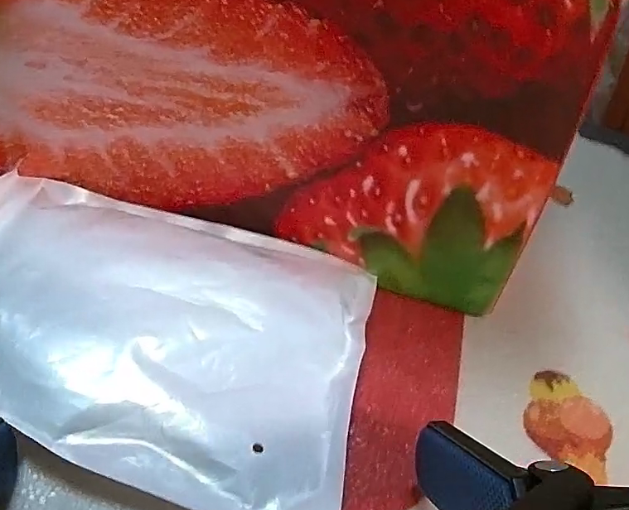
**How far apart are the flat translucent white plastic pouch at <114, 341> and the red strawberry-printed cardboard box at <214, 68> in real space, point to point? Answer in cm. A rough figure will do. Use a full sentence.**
The distance separating the flat translucent white plastic pouch at <114, 341> and the red strawberry-printed cardboard box at <214, 68> is roughly 9 centimetres.

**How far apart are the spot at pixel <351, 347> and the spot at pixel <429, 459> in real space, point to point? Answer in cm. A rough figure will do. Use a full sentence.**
The distance separating the spot at pixel <351, 347> and the spot at pixel <429, 459> is roughly 6 centimetres.

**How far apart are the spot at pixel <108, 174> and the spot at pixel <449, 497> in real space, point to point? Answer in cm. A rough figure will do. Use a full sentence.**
The distance separating the spot at pixel <108, 174> and the spot at pixel <449, 497> is roughly 17 centimetres.

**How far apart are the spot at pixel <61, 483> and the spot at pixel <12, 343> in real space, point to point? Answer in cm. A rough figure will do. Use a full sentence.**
The distance separating the spot at pixel <61, 483> and the spot at pixel <12, 343> is roughly 5 centimetres.

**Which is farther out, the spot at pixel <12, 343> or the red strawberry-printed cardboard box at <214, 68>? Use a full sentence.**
In terms of distance to the camera, between the spot at pixel <12, 343> and the red strawberry-printed cardboard box at <214, 68> the larger belongs to the red strawberry-printed cardboard box at <214, 68>.

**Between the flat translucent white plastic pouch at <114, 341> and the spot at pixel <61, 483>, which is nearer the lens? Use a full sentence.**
Of the spot at pixel <61, 483> and the flat translucent white plastic pouch at <114, 341>, the lower depth value goes to the spot at pixel <61, 483>.

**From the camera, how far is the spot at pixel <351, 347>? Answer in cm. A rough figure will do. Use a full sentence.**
Judging by eye, the spot at pixel <351, 347> is 19 centimetres from the camera.

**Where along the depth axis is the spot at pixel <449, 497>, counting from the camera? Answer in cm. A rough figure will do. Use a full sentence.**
The distance from the camera to the spot at pixel <449, 497> is 12 centimetres.

